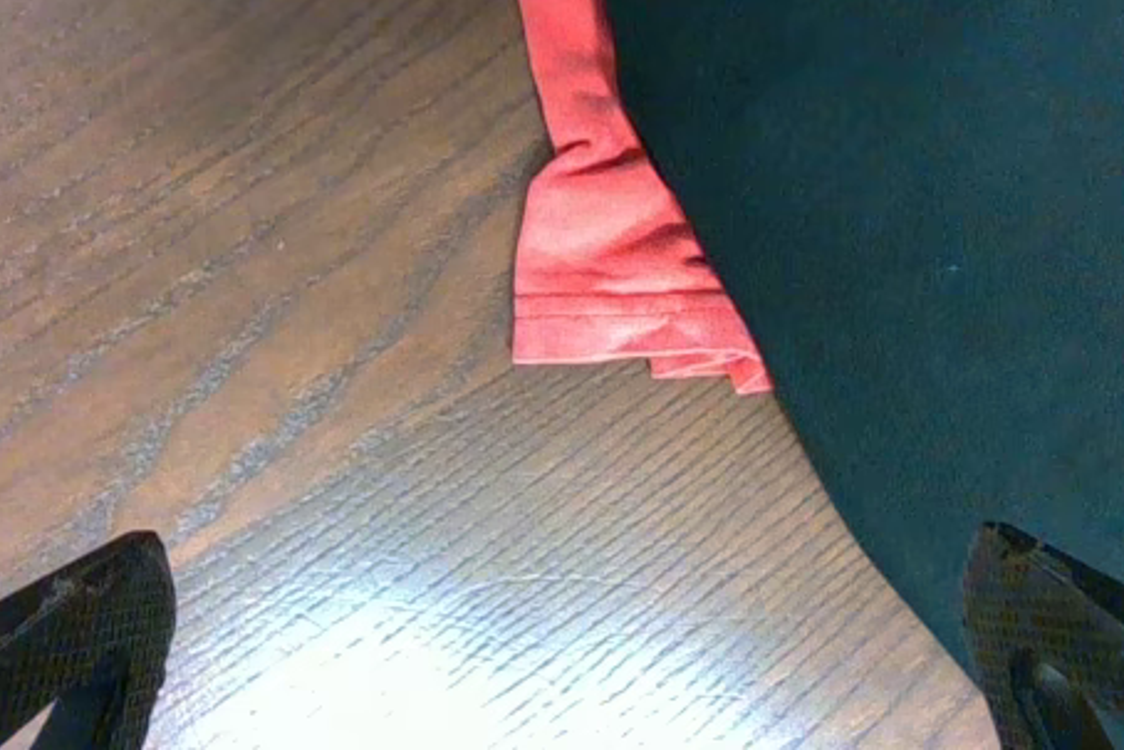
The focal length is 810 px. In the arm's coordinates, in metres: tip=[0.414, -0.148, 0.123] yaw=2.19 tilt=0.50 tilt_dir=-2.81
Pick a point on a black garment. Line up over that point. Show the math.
Black garment: pixel (994, 65)
Where the gripper would land: (490, 448)
Gap right in the image ~ 0.149 m
Gap up in the image ~ 0.114 m
Image right, in the arm's axes = (cos(yaw), sin(yaw)) = (cos(2.19), sin(2.19)) = (-0.580, 0.814)
Image up, in the arm's axes = (-sin(yaw), cos(yaw)) = (-0.814, -0.580)
Move = gap right * image right + gap up * image up = 0.149 * (-0.580, 0.814) + 0.114 * (-0.814, -0.580) = (-0.179, 0.055) m
Target = tip + move = (0.414, -0.148) + (-0.179, 0.055) = (0.235, -0.093) m
Distance to move = sqrt((-0.179)**2 + 0.055**2) = 0.187 m
Lined up already (within 0.02 m)? 0.187 >= 0.02, so no
